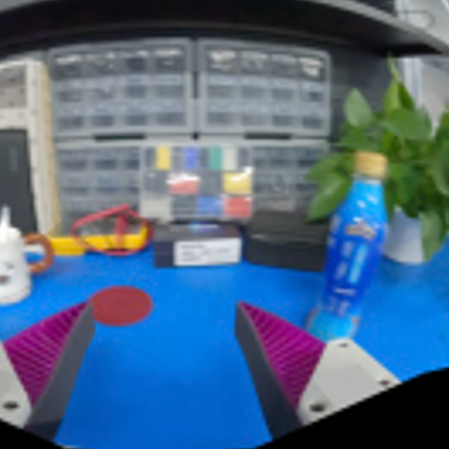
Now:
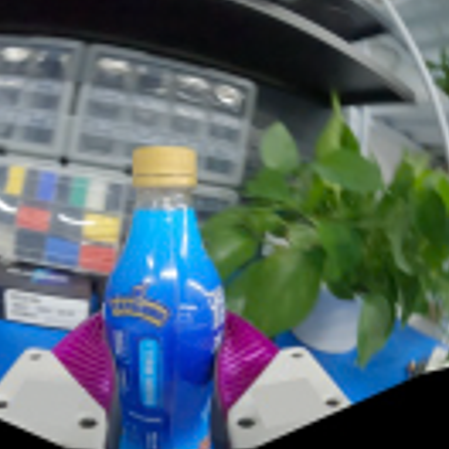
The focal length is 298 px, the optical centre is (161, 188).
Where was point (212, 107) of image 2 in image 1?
[301, 77]
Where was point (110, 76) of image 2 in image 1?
[220, 63]
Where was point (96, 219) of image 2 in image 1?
[233, 176]
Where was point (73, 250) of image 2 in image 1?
[219, 203]
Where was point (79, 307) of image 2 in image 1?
[233, 244]
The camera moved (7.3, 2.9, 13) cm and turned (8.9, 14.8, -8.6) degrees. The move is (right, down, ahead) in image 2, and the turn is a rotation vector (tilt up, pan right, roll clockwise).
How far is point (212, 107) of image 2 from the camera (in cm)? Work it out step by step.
In image 1: (301, 77)
Lens distortion: too large to triangulate
Estimated depth ≈ 45.7 cm
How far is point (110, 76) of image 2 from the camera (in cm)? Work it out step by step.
In image 1: (220, 63)
Lens distortion: too large to triangulate
Estimated depth ≈ 41.8 cm
